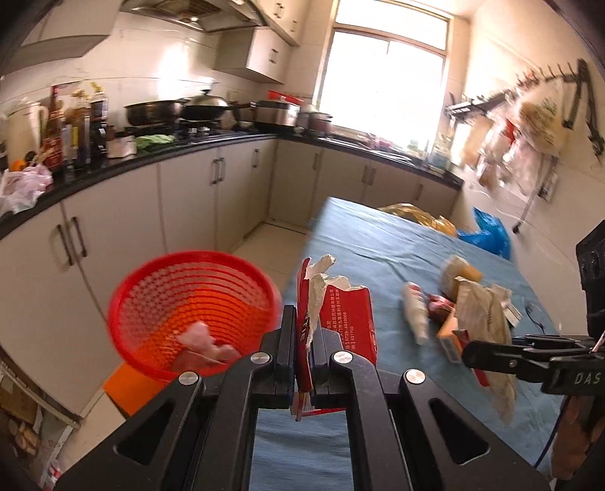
torn red packet pixel: (x=340, y=321)
more distant of the desk at (x=363, y=234) / the spot at pixel (x=410, y=135): The spot at pixel (x=410, y=135).
